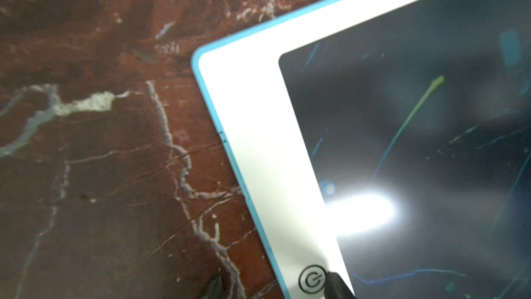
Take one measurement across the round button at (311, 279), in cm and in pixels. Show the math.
True size ~ 1.3 cm
Endpoints: (310, 294), (313, 264)
Size in pixels = sqrt((313 - 310)**2 + (294 - 264)**2) = 30 px
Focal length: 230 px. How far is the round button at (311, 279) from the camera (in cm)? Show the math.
Distance = focal length * true size / size in pixels = 230 * 1.3 / 30 = 10.0 cm
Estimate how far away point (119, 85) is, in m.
0.081
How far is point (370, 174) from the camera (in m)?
0.097
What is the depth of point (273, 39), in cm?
8.5
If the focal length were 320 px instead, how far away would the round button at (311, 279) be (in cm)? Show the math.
Distance = focal length * true size / size in pixels = 320 * 1.3 / 30 = 13.9 cm
